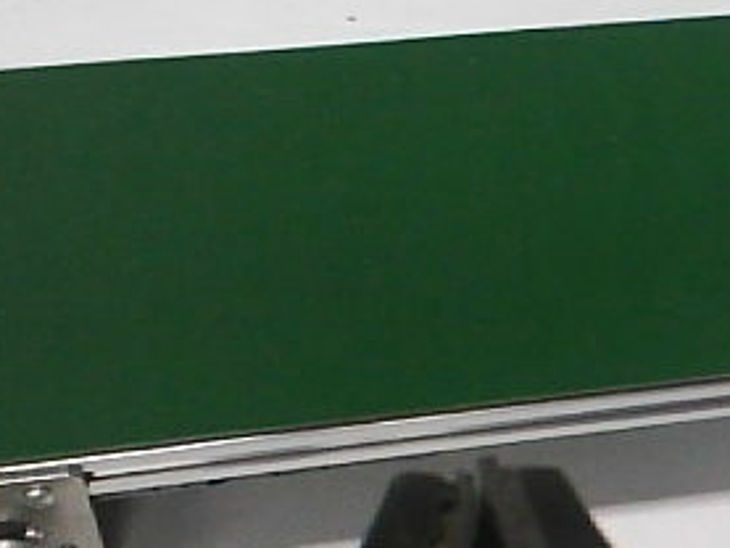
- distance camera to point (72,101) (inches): 17
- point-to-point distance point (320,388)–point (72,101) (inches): 5
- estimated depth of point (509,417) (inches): 14
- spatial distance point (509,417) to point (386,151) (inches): 4
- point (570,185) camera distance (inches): 16
